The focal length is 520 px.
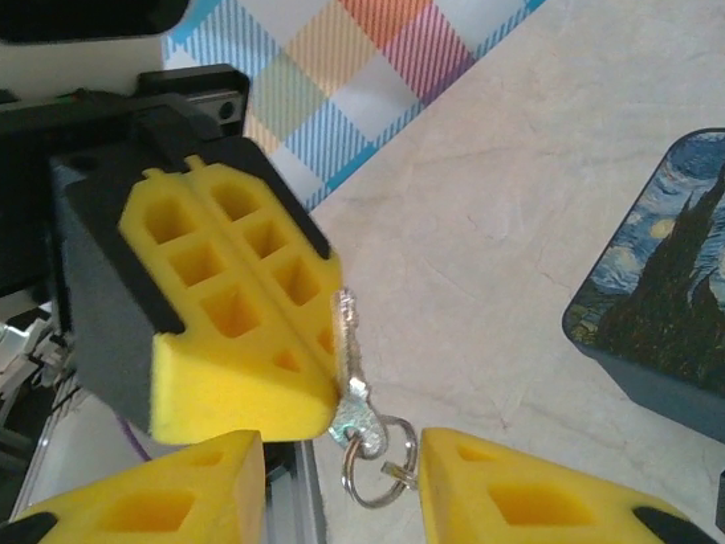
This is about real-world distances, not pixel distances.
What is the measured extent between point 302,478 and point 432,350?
0.482 ft

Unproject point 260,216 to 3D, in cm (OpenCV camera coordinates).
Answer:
(-2.4, -1.3, 12.0)

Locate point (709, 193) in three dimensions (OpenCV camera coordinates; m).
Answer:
(0.158, -0.036, 0.244)

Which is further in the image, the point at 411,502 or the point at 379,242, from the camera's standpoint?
the point at 379,242

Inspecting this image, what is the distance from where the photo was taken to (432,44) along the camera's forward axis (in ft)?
2.197

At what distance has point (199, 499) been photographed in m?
0.066

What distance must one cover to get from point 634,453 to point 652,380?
0.071 m

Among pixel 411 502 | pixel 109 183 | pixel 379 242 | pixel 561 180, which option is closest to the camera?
pixel 109 183

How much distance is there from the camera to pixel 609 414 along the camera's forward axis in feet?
0.966

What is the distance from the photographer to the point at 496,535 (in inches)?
2.34

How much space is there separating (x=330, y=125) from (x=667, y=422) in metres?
0.546

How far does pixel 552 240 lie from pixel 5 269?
35.5 cm

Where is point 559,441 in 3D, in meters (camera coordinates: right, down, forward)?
(0.112, 0.096, 0.303)

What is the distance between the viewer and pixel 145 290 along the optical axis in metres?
0.096

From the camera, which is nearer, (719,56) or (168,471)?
(168,471)

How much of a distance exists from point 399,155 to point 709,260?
43.1 centimetres

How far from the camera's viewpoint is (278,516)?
41.2 cm

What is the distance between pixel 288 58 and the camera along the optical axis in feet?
2.100

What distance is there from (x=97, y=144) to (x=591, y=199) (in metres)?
0.359

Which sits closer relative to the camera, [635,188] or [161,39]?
[161,39]

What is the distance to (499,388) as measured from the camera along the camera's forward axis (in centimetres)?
34.9

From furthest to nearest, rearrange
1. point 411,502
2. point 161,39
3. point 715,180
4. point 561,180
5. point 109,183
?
point 561,180 → point 411,502 → point 715,180 → point 161,39 → point 109,183

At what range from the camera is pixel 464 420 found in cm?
35.3
